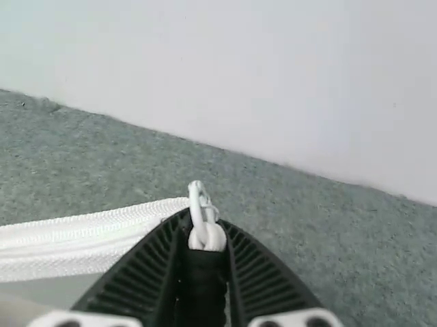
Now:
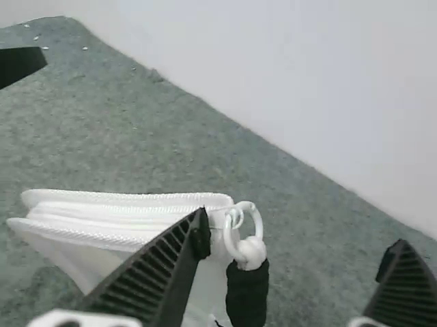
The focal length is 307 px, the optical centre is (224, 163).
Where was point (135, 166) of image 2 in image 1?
[41, 217]
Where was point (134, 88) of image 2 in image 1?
[27, 126]
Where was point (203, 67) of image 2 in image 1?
[99, 80]
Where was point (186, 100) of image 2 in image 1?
[90, 122]
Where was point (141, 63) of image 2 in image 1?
[31, 95]
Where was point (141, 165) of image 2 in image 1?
[48, 213]
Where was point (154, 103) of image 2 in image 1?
[53, 136]
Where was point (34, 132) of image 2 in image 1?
out of view
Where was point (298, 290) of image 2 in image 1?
hidden
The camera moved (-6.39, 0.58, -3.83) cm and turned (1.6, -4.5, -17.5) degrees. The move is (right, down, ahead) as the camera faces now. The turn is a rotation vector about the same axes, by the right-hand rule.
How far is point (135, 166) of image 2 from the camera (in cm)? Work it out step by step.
Same point in image 1: (41, 217)
Lens distortion: small
Corrected for the turn = (41, 217) rotated by (-1.6, 4.5, 17.5) degrees = (63, 171)
Parallax in x = 63 - 135 = -72 px
Pixels from centre = 63 - 224 = -161 px
Depth = (focal length * move right - pixels from centre * move ahead) / parallax = (307 * (-6.39) - (-161) * (-3.83)) / (-72) = (-1961.73 - 616.63) / (-72) = -2578.36 / (-72) = 35.8 cm
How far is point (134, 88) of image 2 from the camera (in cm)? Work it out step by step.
Same point in image 1: (27, 126)
Lens distortion: small
Corrected for the turn = (27, 126) rotated by (-1.6, 4.5, 17.5) degrees = (78, 85)
Parallax in x = 78 - 134 = -56 px
Pixels from centre = 78 - 224 = -146 px
Depth = (focal length * move right - pixels from centre * move ahead) / parallax = (307 * (-6.39) - (-146) * (-3.83)) / (-56) = (-1961.73 - 559.18) / (-56) = -2520.91 / (-56) = 45.0 cm
